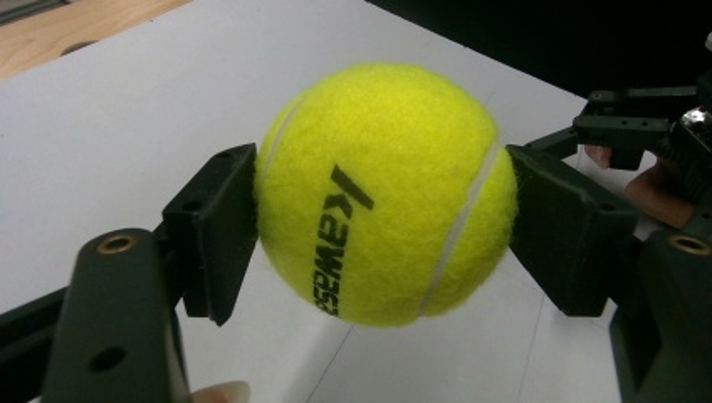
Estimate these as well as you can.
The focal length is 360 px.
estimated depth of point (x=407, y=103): 3.1 in
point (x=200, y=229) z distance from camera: 2.9 in
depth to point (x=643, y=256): 2.8 in
